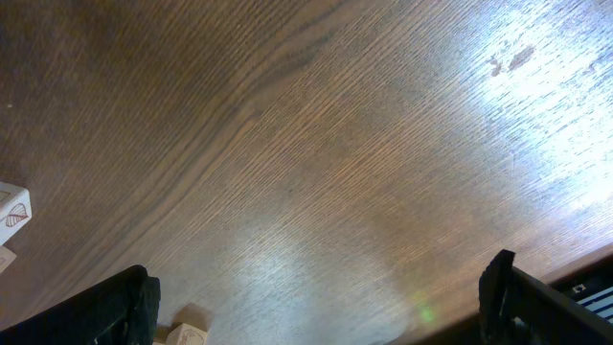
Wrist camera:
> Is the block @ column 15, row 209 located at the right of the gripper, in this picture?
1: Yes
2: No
2
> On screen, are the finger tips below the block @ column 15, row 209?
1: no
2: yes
2
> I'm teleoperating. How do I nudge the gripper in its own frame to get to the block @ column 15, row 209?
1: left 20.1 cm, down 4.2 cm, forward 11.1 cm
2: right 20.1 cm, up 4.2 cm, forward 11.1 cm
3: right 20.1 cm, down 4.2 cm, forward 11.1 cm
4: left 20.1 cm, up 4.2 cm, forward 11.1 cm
1
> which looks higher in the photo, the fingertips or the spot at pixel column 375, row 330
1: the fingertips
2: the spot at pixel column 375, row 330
1
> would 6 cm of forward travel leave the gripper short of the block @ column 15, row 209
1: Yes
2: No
1
